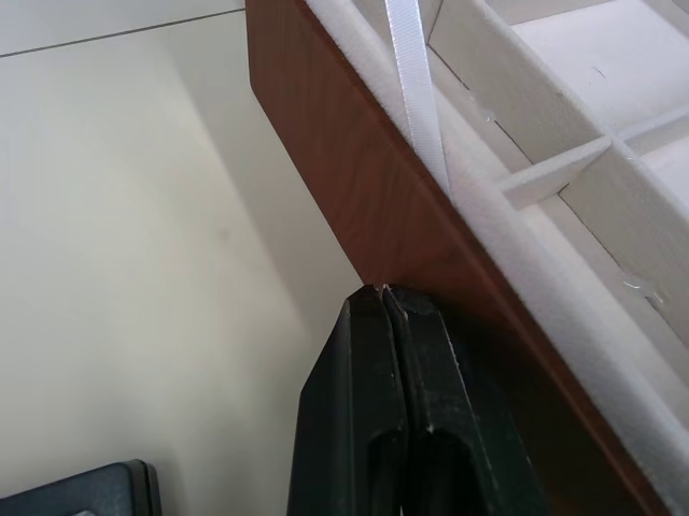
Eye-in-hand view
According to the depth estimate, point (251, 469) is 10 centimetres from the camera.
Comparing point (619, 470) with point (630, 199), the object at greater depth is point (630, 199).
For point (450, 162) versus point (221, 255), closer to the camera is point (450, 162).
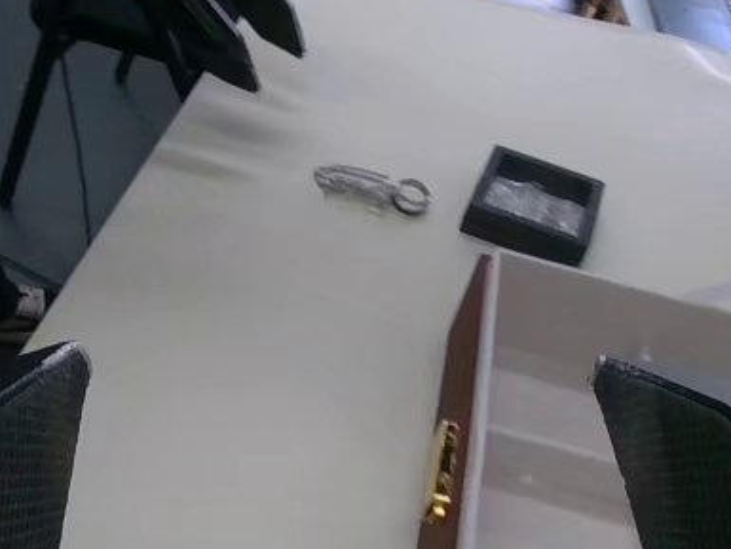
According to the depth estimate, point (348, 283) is 38 centimetres from the camera.
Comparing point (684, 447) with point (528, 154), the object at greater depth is point (528, 154).
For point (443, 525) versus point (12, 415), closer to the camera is point (12, 415).
